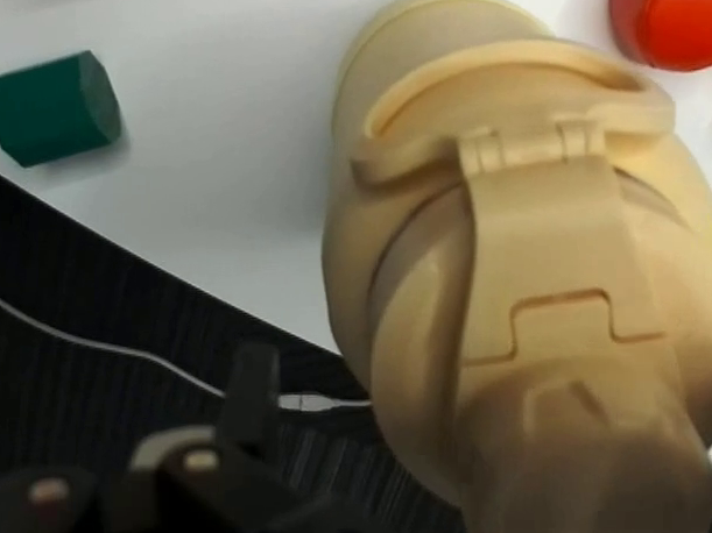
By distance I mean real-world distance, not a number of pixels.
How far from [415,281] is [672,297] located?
0.043m

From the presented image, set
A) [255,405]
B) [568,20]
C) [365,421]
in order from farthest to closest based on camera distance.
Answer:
[365,421] → [568,20] → [255,405]

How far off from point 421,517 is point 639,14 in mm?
1306

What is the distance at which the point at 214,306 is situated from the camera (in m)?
1.326

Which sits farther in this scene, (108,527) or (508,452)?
(508,452)

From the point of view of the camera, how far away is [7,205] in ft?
4.146

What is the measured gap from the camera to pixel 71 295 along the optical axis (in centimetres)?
131.8

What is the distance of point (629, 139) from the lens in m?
0.153

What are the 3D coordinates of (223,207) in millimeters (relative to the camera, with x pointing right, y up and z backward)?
(-61, 27, -394)

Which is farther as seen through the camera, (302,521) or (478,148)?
(478,148)

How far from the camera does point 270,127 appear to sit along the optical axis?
14.92 inches

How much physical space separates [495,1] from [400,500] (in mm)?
1281

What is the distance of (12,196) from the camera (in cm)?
125.9

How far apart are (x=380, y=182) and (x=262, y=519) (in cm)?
8.4

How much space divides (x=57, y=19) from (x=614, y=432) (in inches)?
12.29

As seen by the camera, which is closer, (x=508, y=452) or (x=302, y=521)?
(x=302, y=521)

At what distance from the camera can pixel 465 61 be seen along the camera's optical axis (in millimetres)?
184

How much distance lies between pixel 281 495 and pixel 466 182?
0.062 m

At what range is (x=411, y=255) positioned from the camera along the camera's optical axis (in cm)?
15.1

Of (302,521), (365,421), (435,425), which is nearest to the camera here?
(302,521)

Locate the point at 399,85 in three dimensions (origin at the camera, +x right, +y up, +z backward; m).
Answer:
(0.009, 0.039, -0.184)

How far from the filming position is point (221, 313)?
1330 millimetres

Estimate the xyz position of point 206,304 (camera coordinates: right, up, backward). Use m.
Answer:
(-0.232, -0.059, -1.323)
